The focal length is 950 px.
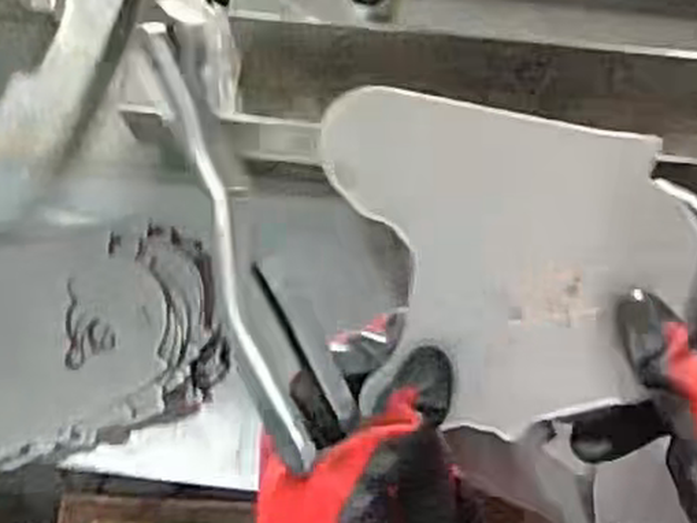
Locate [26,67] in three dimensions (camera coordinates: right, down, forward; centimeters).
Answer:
(-22.9, -13.8, 68.3)

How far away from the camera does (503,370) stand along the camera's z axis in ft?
1.18

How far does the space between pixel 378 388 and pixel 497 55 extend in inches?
7.67

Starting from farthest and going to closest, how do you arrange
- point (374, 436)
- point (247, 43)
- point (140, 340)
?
point (140, 340)
point (247, 43)
point (374, 436)

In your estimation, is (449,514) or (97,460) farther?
(97,460)

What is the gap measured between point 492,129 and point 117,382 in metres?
0.30

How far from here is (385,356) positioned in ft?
1.18

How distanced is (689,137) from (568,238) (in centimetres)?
16.3

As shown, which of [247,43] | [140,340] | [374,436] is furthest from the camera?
[140,340]

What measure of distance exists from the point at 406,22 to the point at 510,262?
0.15 meters

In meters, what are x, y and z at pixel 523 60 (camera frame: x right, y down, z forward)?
(0.087, -0.099, 0.465)

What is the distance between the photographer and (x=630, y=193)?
35.5 centimetres

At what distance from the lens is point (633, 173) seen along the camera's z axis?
0.35m

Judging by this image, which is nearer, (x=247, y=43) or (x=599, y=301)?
(x=599, y=301)

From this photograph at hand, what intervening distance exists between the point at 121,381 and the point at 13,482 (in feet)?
2.98

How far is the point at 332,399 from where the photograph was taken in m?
0.36

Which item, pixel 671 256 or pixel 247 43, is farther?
pixel 247 43

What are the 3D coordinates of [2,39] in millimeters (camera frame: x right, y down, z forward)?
(-246, -158, 683)

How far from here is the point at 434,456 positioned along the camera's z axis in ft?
1.17

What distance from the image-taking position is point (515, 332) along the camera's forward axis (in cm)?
36.0

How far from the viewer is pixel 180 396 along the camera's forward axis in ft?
1.83

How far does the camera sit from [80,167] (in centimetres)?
66.8

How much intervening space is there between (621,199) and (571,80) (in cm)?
13.1
